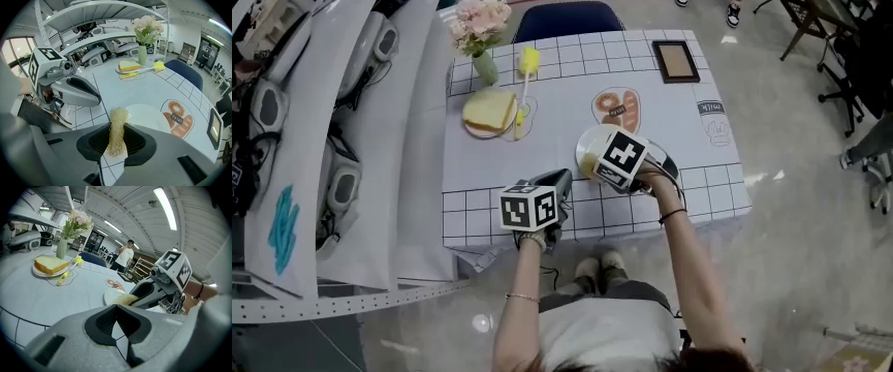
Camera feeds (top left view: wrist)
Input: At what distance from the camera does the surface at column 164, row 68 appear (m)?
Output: About 0.264 meters
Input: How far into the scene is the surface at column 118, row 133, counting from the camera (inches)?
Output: About 3.3 inches
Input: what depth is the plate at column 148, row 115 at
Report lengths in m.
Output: About 0.137 meters
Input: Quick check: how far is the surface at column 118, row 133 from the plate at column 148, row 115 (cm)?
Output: About 10.2 centimeters
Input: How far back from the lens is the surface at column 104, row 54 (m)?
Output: About 0.797 meters
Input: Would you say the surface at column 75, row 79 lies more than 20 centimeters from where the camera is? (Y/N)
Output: N
